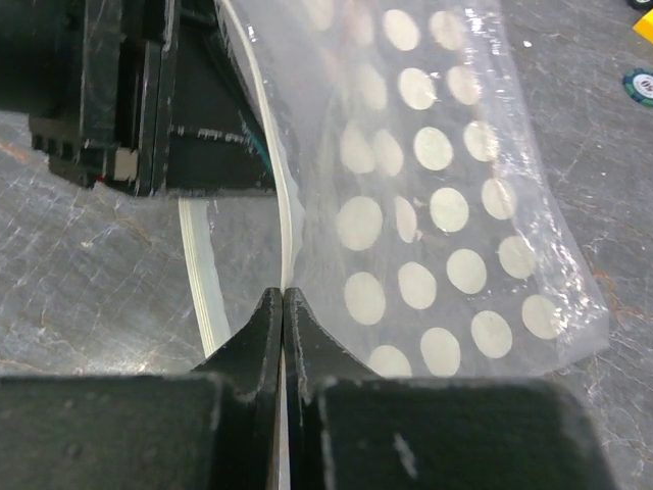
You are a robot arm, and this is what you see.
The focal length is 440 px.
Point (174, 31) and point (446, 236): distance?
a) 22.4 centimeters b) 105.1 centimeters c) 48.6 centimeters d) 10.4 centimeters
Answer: a
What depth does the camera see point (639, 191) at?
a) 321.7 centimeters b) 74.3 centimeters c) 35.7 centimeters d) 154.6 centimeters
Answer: c
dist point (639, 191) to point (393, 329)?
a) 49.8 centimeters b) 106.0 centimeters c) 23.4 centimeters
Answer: c
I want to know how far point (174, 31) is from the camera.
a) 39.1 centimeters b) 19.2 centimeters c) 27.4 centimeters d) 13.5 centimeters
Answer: d
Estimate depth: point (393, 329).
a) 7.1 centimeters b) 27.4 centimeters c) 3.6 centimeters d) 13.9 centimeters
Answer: b
